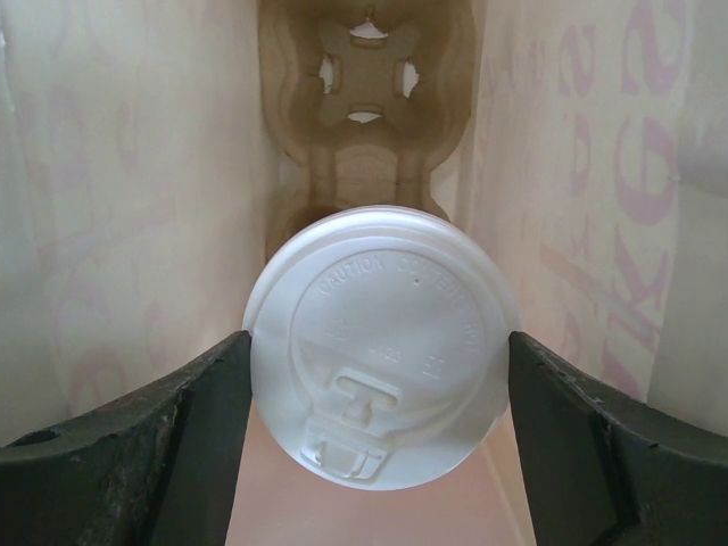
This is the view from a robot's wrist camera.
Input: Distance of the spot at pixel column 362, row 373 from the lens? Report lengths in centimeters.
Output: approx. 14.2 cm
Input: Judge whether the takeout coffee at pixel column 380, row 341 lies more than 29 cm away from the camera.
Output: nope
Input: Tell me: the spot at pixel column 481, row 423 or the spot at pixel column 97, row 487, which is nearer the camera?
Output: the spot at pixel column 97, row 487
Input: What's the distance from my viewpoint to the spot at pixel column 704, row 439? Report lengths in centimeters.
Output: approx. 7.1 cm
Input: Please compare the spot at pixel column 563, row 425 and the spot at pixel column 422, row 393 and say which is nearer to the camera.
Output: the spot at pixel column 563, row 425
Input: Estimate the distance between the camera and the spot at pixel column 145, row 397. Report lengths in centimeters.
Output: approx. 9.7 cm
